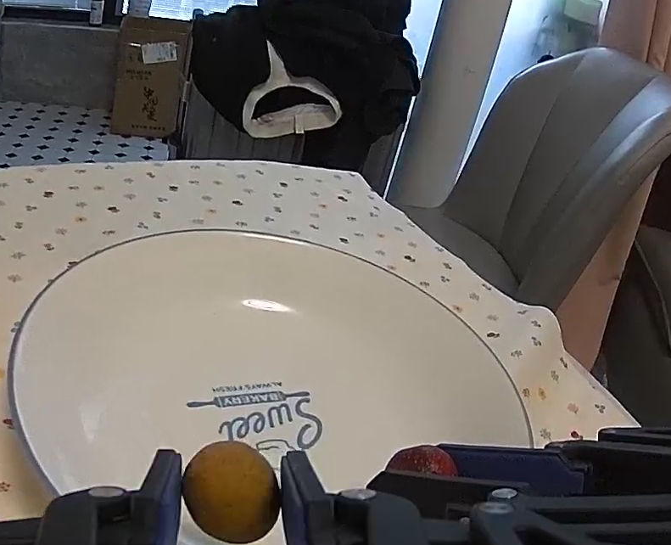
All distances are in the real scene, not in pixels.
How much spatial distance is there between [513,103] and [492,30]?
0.154m

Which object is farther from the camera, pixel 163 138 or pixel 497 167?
pixel 163 138

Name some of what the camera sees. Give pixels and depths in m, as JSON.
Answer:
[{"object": "white plate", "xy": [284, 327], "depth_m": 0.307}, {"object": "grey chair", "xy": [573, 165], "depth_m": 1.041}, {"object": "round brownish-yellow fruit", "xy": [231, 505], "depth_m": 0.125}]

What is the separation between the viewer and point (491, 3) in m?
1.151

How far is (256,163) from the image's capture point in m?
0.504

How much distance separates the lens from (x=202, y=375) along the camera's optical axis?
0.270m

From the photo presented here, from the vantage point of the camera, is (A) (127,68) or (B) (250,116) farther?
(A) (127,68)

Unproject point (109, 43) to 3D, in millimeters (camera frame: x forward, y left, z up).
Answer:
(2380, 904, 965)

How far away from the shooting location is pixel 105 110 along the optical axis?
251.4cm

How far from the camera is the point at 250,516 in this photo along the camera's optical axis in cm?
12.6

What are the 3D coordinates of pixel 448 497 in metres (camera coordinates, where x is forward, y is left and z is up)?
(0.172, -0.034, -0.064)

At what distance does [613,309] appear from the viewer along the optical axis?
1.314 m

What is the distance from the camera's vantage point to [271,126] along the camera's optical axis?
1.138 m

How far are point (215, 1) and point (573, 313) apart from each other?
2.079 m

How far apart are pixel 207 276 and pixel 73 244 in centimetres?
9.8

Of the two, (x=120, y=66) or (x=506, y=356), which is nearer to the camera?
(x=506, y=356)

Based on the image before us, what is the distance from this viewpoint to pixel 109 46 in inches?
93.90

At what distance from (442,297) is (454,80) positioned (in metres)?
0.952
